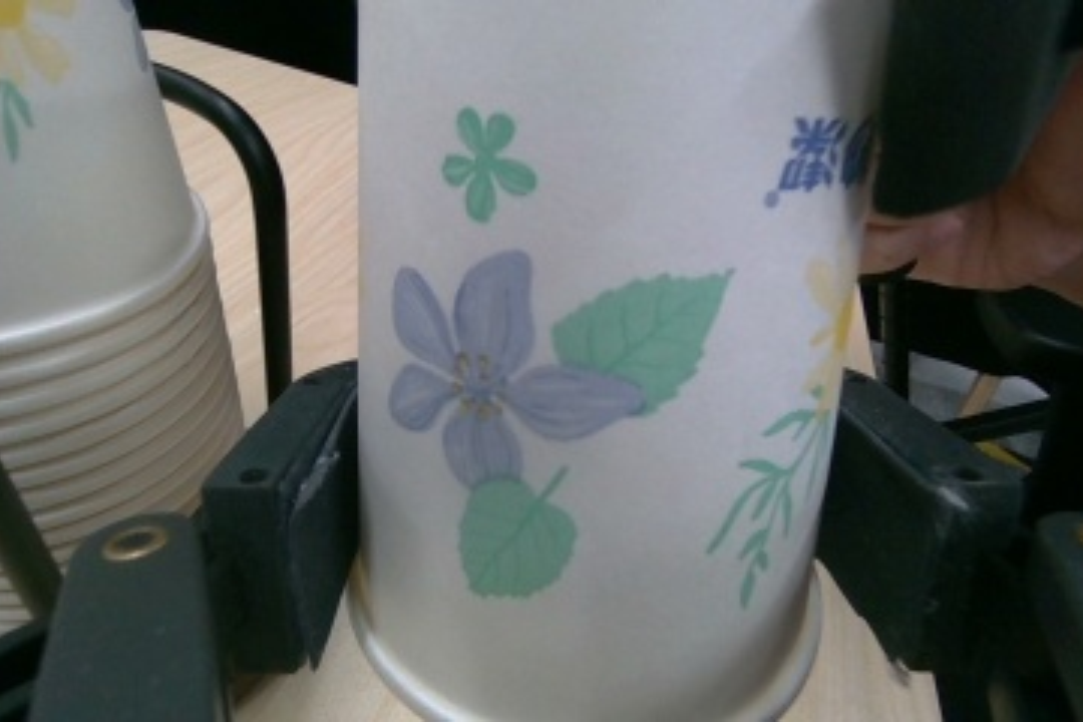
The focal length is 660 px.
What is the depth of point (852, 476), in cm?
7.0
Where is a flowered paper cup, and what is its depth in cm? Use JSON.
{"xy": [615, 142], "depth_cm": 4.8}
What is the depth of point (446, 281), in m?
0.055
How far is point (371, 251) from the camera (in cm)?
6.1
